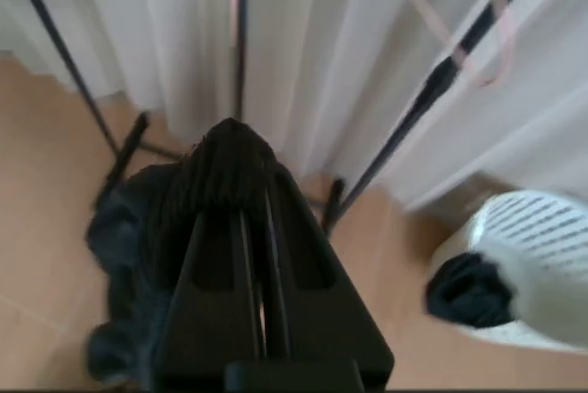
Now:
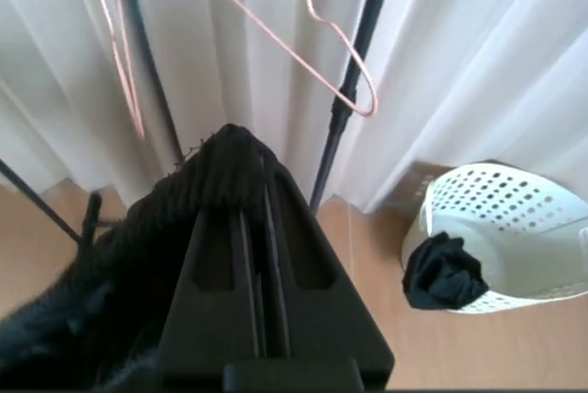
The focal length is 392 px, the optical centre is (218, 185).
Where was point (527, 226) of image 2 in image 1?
[580, 271]
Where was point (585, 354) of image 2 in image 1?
out of view
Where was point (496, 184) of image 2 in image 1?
[563, 218]
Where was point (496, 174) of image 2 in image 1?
[568, 208]
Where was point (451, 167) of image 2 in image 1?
[518, 188]
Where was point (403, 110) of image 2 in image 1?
[492, 111]
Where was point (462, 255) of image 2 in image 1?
[497, 279]
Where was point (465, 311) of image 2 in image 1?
[480, 334]
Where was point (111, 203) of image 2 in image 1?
[157, 128]
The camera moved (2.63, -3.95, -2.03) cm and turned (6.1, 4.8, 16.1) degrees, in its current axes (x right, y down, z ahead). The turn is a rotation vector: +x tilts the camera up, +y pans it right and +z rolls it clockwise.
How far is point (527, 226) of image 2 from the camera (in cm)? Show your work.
Same point in image 1: (580, 271)
Lens distortion: too large to triangulate
Depth by eye ≈ 113.1 cm
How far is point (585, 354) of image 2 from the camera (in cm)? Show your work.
Same point in image 1: out of view, so can't triangulate
Depth by eye ≈ 110.7 cm
